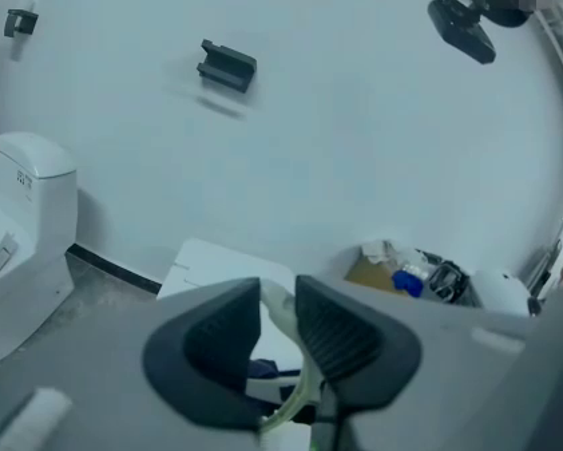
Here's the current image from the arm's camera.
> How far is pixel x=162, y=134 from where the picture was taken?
Maybe 59.8 centimeters.
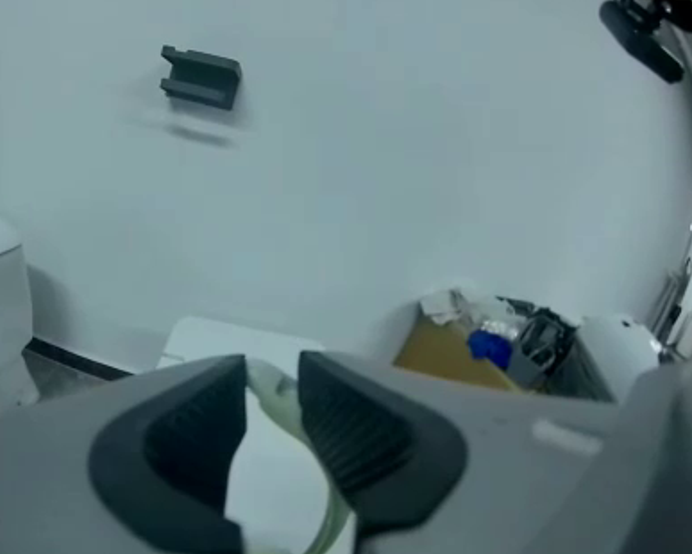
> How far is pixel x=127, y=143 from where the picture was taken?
Maybe 46.4 centimeters.
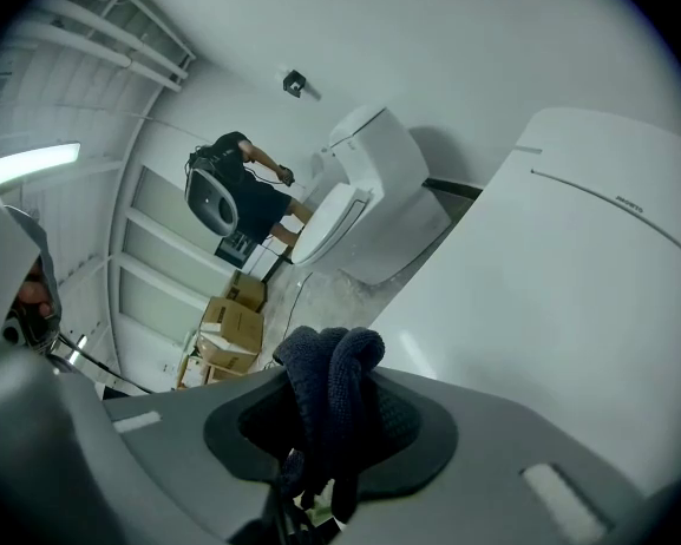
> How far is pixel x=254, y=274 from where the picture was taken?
Maybe 275.7 centimeters.
